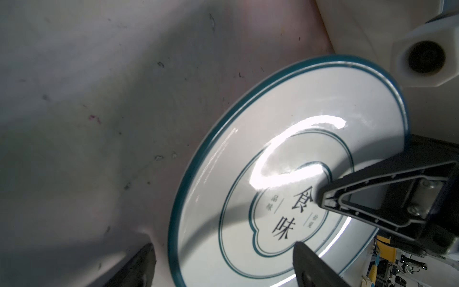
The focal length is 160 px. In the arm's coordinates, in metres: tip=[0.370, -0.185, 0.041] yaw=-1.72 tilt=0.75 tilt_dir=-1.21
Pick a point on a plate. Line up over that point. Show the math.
Plate: pixel (248, 198)
Going straight down, the gripper lands at: (218, 238)
Error right in the picture ≈ 0.020 m
Error up in the picture ≈ 0.021 m
Picture right, in the arm's axes = (cos(yaw), sin(yaw)) = (cos(-1.72), sin(-1.72)) = (-0.149, -0.989)
Picture up, in the arm's axes = (-sin(yaw), cos(yaw)) = (0.989, -0.149)
Move = error right × picture right + error up × picture up = 0.020 × (-0.149, -0.989) + 0.021 × (0.989, -0.149) = (0.018, -0.023) m
Target = tip + move = (0.370, -0.185) + (0.018, -0.023) = (0.388, -0.208) m
Length of the move = √(0.018² + (-0.023)²) = 0.029 m
Lined up before moving (within 0.02 m)? 0.029 ≥ 0.02, so no
